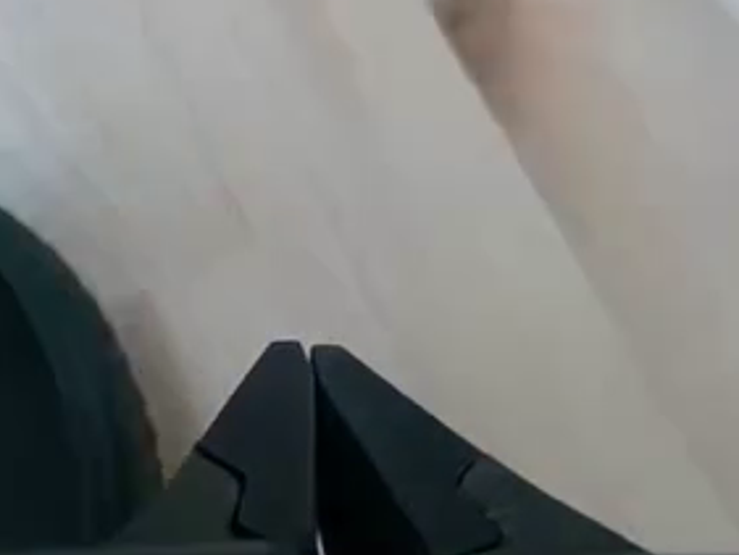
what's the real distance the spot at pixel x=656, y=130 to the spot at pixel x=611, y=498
~0.06m
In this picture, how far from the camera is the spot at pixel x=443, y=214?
The depth is 0.14m.
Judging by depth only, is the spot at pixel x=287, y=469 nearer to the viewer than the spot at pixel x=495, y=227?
yes
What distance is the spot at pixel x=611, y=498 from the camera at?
The spot at pixel x=611, y=498 sits about 0.13m away.
